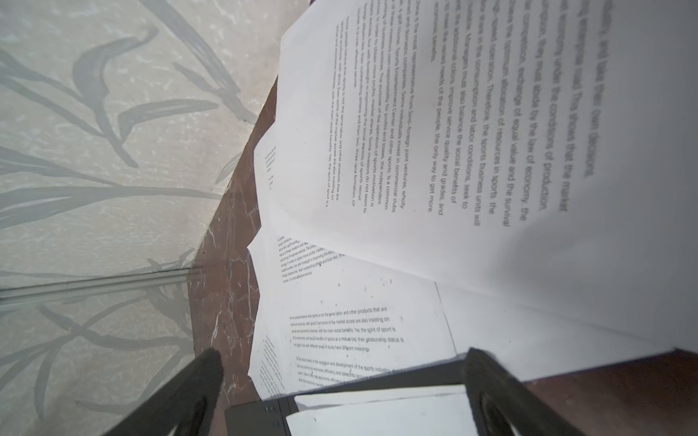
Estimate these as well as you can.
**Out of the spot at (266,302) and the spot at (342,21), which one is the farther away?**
The spot at (266,302).

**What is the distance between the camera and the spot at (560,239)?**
About 10.2 centimetres.

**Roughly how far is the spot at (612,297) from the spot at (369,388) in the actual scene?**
About 14.9 centimetres.

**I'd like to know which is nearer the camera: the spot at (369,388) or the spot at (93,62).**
The spot at (369,388).

